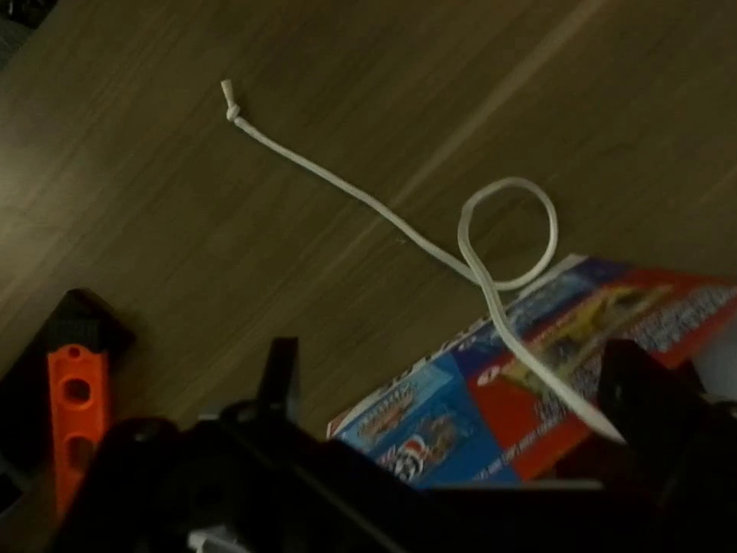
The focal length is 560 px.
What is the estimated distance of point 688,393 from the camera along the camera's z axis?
0.425 feet

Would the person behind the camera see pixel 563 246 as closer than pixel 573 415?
No

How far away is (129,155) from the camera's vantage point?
450 millimetres

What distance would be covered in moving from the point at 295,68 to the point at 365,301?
189 mm

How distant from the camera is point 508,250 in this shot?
17.48 inches

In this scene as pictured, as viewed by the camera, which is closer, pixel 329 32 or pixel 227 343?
pixel 329 32

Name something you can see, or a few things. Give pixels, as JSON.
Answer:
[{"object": "white rope", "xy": [484, 283]}]

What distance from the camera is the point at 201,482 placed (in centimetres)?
11.0

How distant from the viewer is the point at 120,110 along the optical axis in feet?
1.461

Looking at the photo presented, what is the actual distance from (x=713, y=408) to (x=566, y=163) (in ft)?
1.110

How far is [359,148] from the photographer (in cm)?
43.7

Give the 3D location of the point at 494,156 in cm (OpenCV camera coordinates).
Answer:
(9.6, -9.2, 43.4)

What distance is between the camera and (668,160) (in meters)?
0.429

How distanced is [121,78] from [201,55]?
2.68 inches

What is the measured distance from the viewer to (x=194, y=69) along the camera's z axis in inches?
17.20

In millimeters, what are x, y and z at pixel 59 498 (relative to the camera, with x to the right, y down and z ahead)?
(-258, 185, 460)

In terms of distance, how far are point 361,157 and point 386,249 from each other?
7.4cm
